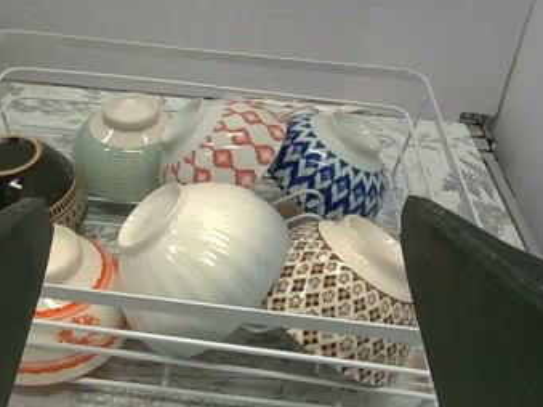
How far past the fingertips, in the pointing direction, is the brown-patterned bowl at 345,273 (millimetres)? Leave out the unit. 87
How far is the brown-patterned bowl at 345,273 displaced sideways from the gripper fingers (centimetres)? right 6.6
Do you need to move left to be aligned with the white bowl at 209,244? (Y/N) Y
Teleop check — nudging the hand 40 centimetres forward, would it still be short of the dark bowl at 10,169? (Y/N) N
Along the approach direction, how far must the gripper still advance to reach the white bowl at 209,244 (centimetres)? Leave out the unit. 9.8
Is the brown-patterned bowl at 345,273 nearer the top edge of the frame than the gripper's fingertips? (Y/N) N
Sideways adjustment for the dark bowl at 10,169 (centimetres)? left 16.1
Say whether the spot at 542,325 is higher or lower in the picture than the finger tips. lower
